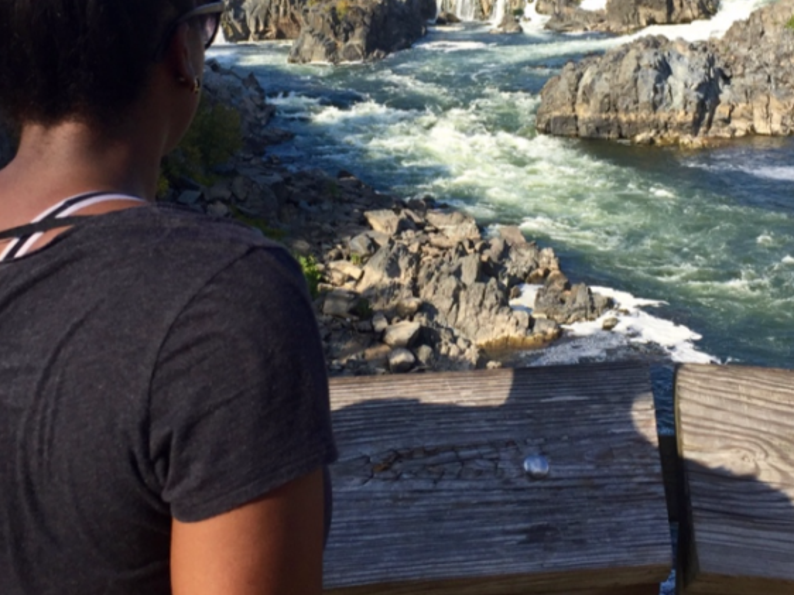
The eyeglasses at (199, 14) are how far from the camera (centimetres)? Use a full sentence. Answer: The scene depth at the eyeglasses at (199, 14) is 112.3 centimeters.
Can you measure point (735, 393) to the eyeglasses at (199, 14) (centimetres)? Use a full sentence. Answer: Between point (735, 393) and the eyeglasses at (199, 14), the distance is 57.1 centimeters.
What's the camera's distance to point (0, 10) (centimetres)? Use a full sentence. Answer: From the lens, point (0, 10) is about 106.3 centimeters away.
I'd like to know the distance between point (177, 267) and point (0, 10). Measure in centimetres. Use a full sentence. Answer: Between point (177, 267) and point (0, 10), the distance is 23.7 centimeters.
If you measured from the camera, would point (177, 267) or point (735, 393) be closer? Use a full sentence. Answer: Of point (177, 267) and point (735, 393), the one in front from the camera's view is point (177, 267).
I want to know how far point (74, 332) is from the camera. Measure in centimetres. Use a full sentence. Answer: The photo places point (74, 332) at a depth of 97.3 centimeters.
